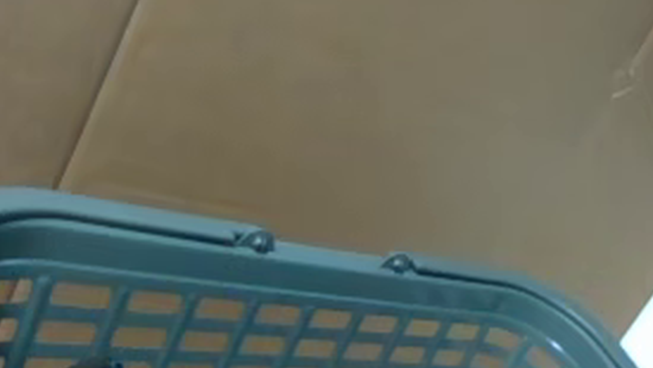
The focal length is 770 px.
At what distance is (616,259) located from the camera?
28.93 inches

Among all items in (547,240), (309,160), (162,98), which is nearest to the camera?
(162,98)

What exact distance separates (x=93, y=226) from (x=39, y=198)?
2.7cm

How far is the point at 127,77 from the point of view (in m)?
0.475

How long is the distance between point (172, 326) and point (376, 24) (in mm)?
221

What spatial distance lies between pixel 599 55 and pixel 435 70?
0.146m

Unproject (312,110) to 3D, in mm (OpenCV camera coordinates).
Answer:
(-7, -50, 528)

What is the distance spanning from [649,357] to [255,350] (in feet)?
1.673

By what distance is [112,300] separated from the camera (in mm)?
417

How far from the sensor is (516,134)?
598 millimetres

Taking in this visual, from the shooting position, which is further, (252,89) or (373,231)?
(373,231)

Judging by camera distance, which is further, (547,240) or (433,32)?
(547,240)

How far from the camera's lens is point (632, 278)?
0.762 meters

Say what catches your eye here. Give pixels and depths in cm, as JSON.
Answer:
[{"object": "grey basket", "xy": [207, 283], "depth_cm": 43.5}]

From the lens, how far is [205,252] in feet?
1.395

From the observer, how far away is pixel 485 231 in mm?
650

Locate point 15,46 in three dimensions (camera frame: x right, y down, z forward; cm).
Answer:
(-16.0, -7.4, 44.7)

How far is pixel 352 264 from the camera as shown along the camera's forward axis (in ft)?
1.564
